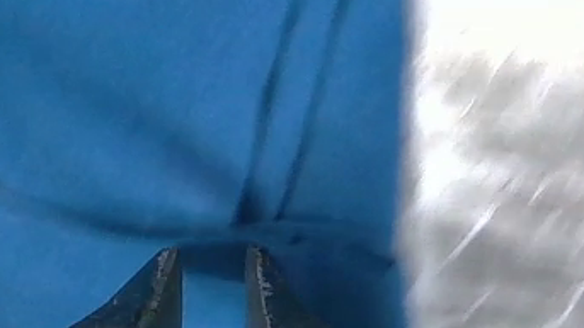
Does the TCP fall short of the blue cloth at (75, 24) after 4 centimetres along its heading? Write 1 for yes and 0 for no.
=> 1
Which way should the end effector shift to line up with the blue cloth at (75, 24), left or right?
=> Confirmed: left.
